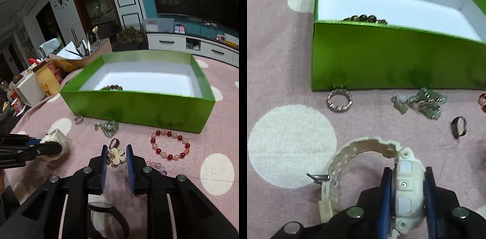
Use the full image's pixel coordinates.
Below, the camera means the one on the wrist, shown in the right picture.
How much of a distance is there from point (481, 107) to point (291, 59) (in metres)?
0.216

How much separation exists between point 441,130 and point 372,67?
8.7 centimetres

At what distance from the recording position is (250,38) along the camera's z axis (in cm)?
19.5

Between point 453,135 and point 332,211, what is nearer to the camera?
point 332,211

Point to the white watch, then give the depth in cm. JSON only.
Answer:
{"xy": [407, 197], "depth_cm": 9.3}

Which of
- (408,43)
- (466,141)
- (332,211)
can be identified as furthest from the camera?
(466,141)

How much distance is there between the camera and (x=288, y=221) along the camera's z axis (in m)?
0.124

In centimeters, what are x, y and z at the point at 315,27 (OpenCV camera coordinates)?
(-3.4, -5.8, 12.1)

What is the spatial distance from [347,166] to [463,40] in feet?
0.450

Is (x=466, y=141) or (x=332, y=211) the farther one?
(x=466, y=141)

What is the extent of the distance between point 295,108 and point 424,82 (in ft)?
0.408

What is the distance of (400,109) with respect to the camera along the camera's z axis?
0.619 feet

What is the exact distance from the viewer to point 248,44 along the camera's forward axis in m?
0.190

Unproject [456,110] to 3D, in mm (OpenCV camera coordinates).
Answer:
(95, -10, 206)

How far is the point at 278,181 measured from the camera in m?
0.137

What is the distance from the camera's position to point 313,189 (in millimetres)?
140

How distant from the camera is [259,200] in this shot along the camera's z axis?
0.126 m

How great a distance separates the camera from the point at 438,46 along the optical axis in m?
0.153

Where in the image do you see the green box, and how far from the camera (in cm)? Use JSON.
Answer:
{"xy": [407, 64], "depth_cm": 17.0}
